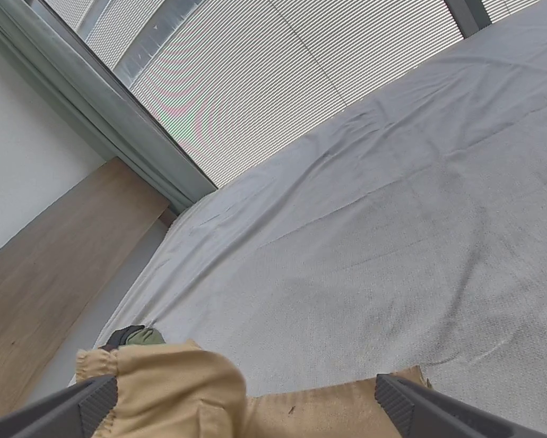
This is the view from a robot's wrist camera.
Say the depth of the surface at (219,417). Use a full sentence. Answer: Seen from the camera, the surface at (219,417) lies at a depth of 5.9 in.
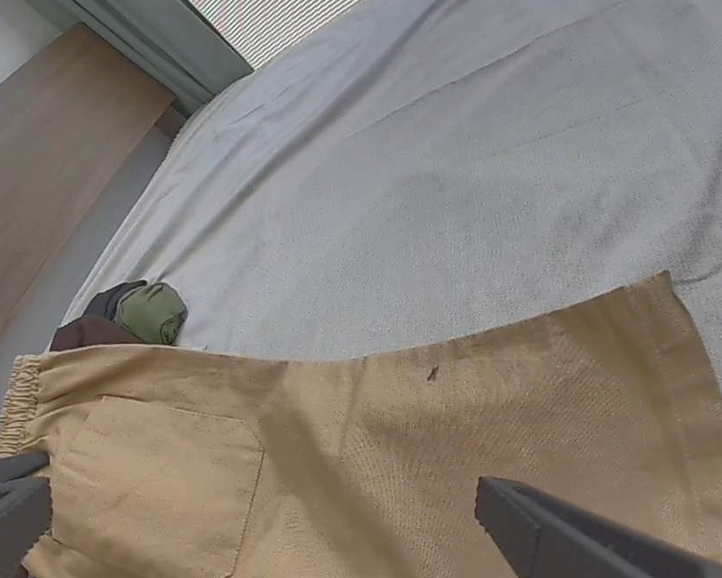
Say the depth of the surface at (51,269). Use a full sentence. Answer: Seen from the camera, the surface at (51,269) lies at a depth of 34.6 in.
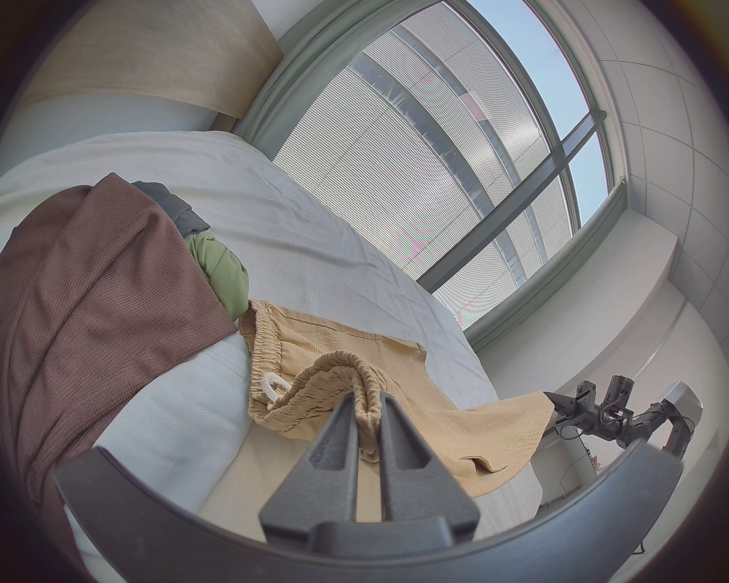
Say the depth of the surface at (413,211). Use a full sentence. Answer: Seen from the camera, the surface at (413,211) lies at a depth of 47.4 in.
